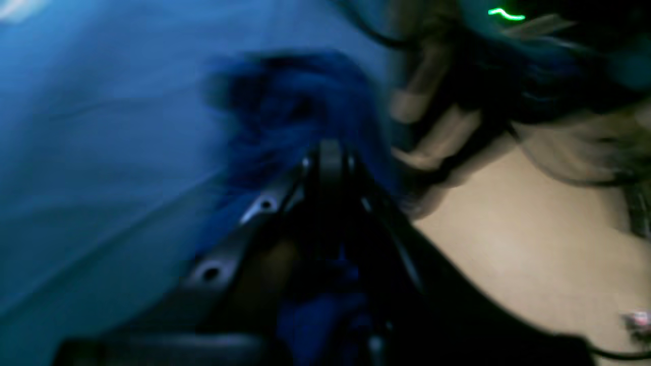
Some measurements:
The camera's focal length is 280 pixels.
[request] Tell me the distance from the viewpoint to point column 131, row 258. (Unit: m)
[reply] 0.242 m
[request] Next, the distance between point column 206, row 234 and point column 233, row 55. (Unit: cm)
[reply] 24.0 cm
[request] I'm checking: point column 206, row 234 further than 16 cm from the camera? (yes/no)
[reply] yes
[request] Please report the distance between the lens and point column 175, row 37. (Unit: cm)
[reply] 36.1 cm
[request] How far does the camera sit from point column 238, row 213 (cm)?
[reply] 27.6 cm
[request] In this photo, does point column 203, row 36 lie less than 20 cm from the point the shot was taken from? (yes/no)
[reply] no
